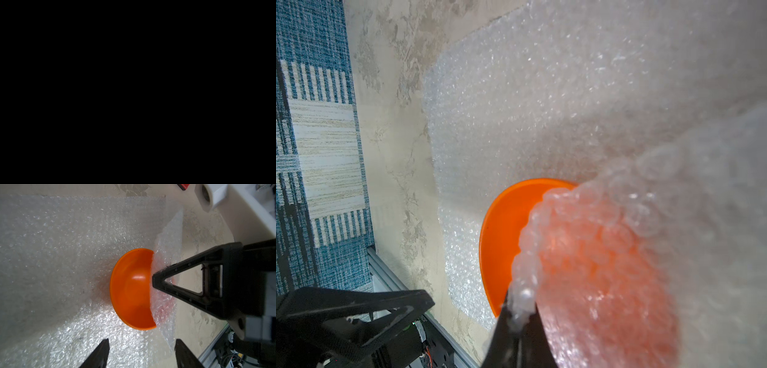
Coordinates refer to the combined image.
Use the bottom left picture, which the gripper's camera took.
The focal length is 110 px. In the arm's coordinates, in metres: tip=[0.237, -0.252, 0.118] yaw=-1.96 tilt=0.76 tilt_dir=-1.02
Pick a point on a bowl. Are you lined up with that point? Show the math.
Bowl: at (131, 290)
Where the gripper would land if lowered vertically: (125, 321)
Error right in the image: about 0.021 m
Error up in the image: about 0.038 m
Image right, in the arm's axes = (cos(yaw), sin(yaw)) = (cos(-1.96), sin(-1.96)) = (-0.379, -0.925)
Image up, in the arm's axes = (-sin(yaw), cos(yaw)) = (0.925, -0.379)
Move = error right * image right + error up * image up = 0.021 * (-0.379, -0.925) + 0.038 * (0.925, -0.379) = (0.027, -0.034) m
New position = tip + move = (0.237, -0.252) + (0.027, -0.034) = (0.264, -0.286) m
Length of the move = sqrt(0.027^2 + (-0.034)^2) = 0.043 m
Lined up (within 0.02 m)? 0.043 >= 0.02, so no
